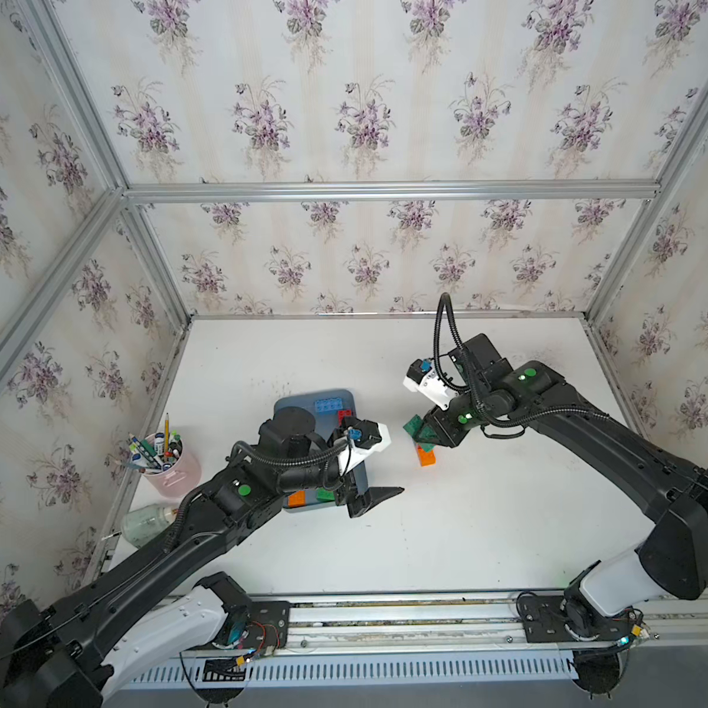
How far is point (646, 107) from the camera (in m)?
0.868
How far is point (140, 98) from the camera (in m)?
0.841
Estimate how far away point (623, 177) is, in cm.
97.4
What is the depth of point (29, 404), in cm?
73.1
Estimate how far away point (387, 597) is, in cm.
78.4
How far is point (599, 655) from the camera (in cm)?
72.3
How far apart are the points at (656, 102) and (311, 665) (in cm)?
122.7
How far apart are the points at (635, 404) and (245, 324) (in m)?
1.072
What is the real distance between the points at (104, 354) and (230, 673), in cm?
67.2
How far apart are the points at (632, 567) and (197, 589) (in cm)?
59.6
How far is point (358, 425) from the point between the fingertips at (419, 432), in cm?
16.4
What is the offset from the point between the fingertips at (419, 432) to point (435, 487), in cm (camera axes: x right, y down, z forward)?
4.6, 14.0, 13.2
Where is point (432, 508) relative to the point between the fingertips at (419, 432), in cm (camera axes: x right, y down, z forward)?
3.6, 17.4, 9.5
